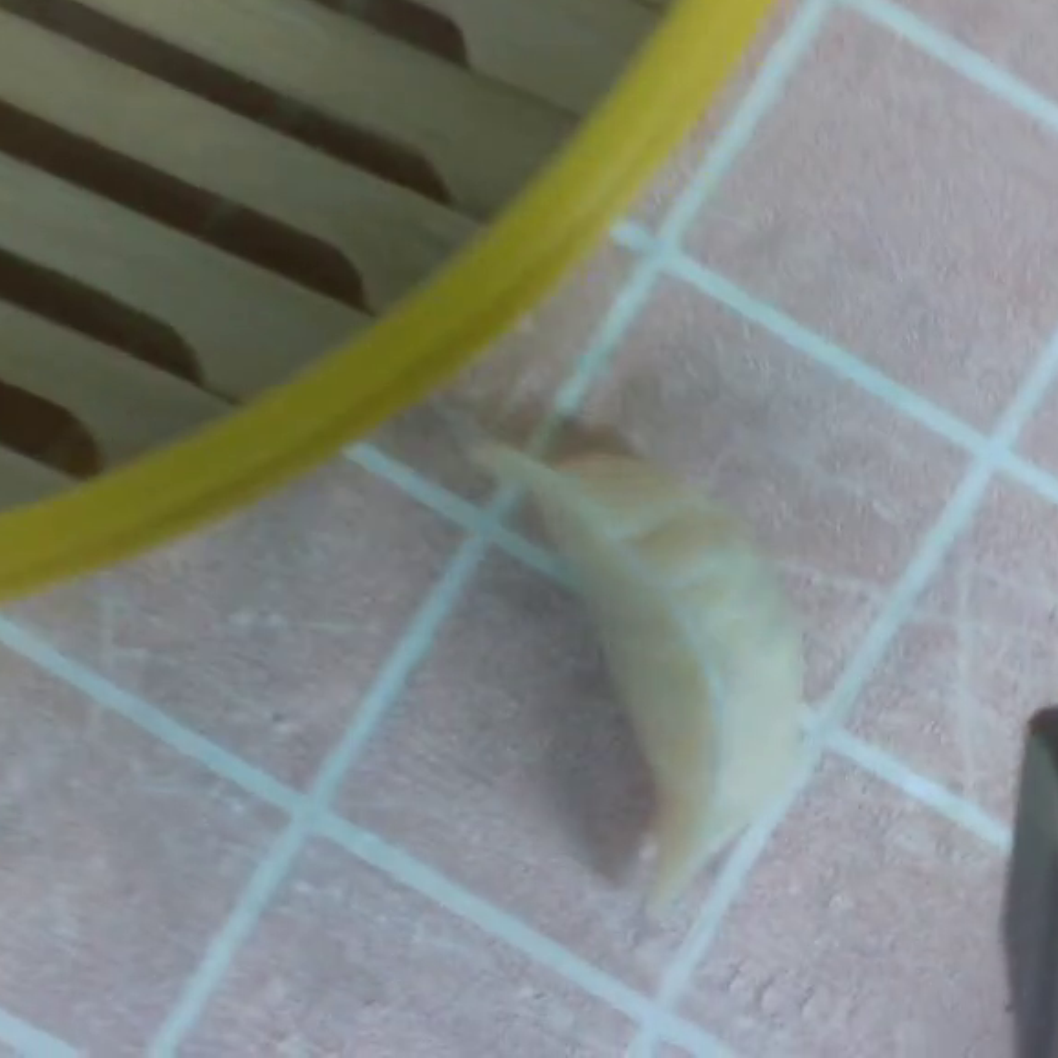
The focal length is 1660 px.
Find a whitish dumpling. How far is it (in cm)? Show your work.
Location: (705, 652)
Edge pixels: (605, 456), (747, 825)
Size in pixels = √((747 - 605)² + (825 - 456)²) = 395 px
Real size ≈ 4.9 cm
Distance = focal length · real size / size in pixels = 1660 · 4.9 / 395 = 20.6 cm
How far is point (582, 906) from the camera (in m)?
0.203
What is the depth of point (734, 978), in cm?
20.4
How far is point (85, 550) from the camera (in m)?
0.135
